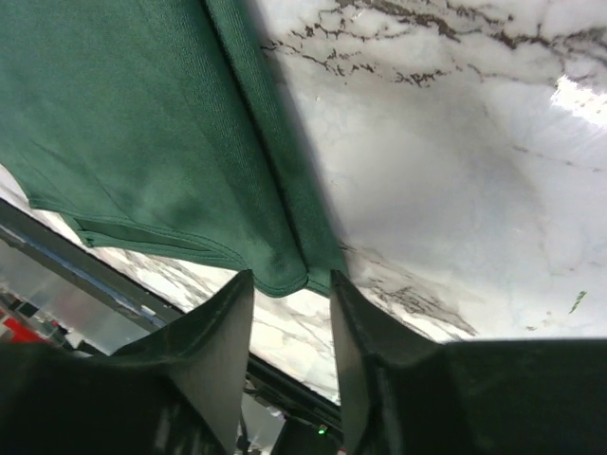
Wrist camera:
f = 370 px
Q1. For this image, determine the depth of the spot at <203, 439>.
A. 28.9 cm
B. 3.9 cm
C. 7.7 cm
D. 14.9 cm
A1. C

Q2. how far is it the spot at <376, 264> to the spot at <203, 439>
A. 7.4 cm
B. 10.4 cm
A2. B

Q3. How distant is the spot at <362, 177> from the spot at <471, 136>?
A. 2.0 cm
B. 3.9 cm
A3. B

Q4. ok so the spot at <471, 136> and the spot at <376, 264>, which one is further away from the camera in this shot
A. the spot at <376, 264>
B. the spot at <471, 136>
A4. A

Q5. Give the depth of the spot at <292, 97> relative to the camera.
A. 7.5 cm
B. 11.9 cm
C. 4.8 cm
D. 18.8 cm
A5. B

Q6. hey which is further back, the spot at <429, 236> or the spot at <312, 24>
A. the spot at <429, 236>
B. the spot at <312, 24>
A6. A

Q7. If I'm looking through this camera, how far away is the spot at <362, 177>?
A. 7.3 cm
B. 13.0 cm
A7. B

